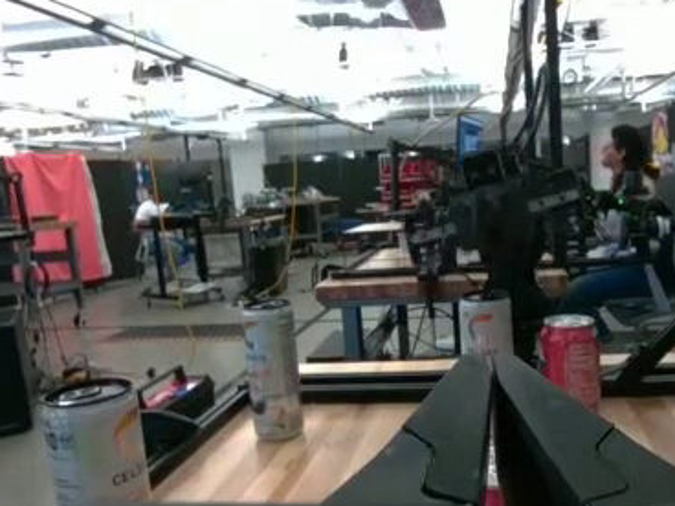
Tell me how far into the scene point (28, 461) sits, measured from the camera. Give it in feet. 9.6
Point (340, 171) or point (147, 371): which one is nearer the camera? point (147, 371)
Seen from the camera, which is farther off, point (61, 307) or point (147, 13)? point (61, 307)
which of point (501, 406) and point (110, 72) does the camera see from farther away point (110, 72)
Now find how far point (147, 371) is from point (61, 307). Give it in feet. 8.0
